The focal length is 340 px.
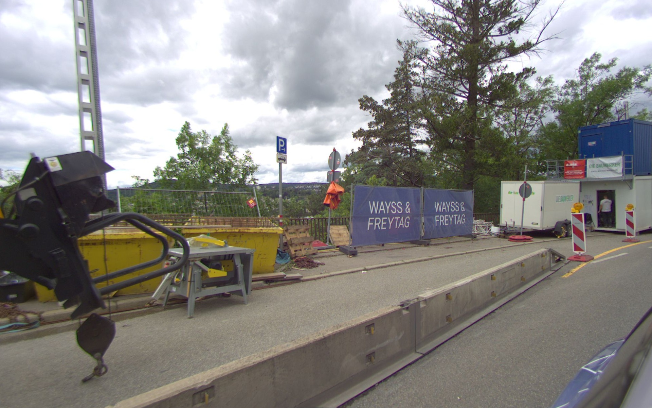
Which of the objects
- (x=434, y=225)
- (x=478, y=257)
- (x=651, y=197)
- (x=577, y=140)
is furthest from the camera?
(x=577, y=140)

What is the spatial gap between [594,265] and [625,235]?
1086 centimetres

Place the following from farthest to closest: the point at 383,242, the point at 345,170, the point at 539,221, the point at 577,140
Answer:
the point at 345,170
the point at 577,140
the point at 539,221
the point at 383,242

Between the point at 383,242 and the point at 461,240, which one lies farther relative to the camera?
the point at 461,240

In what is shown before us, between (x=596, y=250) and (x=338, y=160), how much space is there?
8.60 metres

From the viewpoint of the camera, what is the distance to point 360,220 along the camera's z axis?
1011 centimetres

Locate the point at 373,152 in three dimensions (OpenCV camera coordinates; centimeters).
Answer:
(304, -269, 1988)

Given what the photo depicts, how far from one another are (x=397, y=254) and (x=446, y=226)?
393 centimetres

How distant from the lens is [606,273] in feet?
23.6

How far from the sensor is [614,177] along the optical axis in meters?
17.8

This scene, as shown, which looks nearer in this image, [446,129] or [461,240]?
[461,240]

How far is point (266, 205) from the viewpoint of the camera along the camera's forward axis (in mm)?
11539

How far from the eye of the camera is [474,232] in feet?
46.6

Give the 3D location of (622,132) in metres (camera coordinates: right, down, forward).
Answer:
(15.58, -3.38, 17.46)

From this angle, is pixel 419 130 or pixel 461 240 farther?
pixel 419 130

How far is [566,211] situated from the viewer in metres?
15.5

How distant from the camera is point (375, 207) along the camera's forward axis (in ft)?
34.1

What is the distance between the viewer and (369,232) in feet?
33.9

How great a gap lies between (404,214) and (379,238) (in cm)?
135

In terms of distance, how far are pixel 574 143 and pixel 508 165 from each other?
31.5ft

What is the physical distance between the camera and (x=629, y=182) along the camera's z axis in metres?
17.4

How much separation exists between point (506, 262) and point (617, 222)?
15955 millimetres

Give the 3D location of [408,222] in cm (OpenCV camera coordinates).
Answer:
(297, 75, 1154)
